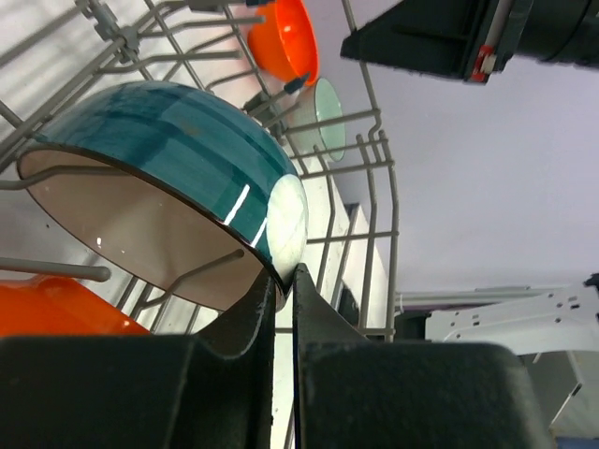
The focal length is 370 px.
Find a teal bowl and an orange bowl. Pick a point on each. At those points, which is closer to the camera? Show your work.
Teal bowl: at (200, 191), depth ≈ 10.6 cm
Orange bowl: at (269, 41), depth ≈ 38.5 cm
Compare the depths: 10.6 < 38.5
Closer to the camera: teal bowl
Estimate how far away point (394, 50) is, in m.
0.236
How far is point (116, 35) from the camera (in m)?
0.222
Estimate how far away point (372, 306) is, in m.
0.741
